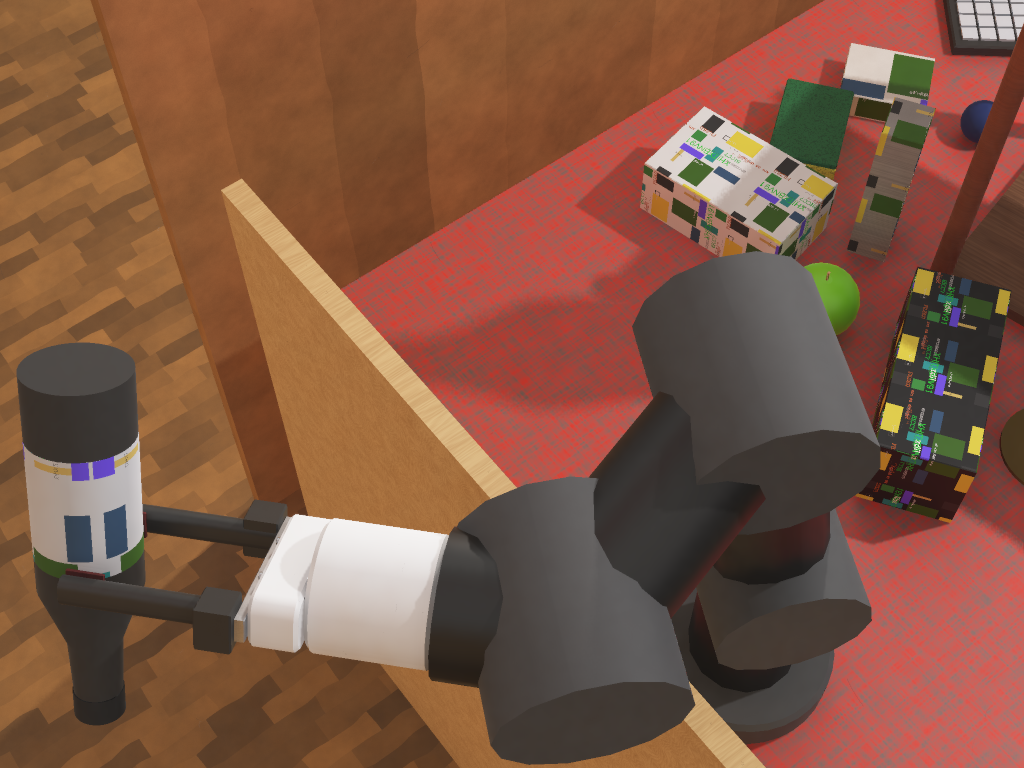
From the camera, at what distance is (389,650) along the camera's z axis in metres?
0.772

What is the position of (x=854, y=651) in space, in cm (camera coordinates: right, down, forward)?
(27.5, 21.5, 116.5)

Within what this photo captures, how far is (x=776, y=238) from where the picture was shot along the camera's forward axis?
1313 mm

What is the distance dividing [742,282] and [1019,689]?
1.756ft

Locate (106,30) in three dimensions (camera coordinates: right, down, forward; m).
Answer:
(-0.339, -0.296, 1.212)

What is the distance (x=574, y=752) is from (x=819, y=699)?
1.268 ft

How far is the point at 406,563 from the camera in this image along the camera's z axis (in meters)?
0.770

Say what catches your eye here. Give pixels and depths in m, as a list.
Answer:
- box (884, 80): 1.471 m

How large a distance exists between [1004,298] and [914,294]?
77 mm

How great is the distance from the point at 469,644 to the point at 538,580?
0.165 ft

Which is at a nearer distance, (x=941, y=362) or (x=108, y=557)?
(x=108, y=557)

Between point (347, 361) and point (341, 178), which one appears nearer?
point (347, 361)

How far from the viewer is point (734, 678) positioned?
109.4 cm

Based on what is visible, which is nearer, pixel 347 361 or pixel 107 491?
pixel 107 491

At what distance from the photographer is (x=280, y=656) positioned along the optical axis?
1809mm

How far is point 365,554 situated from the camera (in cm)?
77.3

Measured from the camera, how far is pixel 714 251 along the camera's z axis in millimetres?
1384

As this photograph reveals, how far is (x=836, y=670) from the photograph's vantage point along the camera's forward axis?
3.795 ft
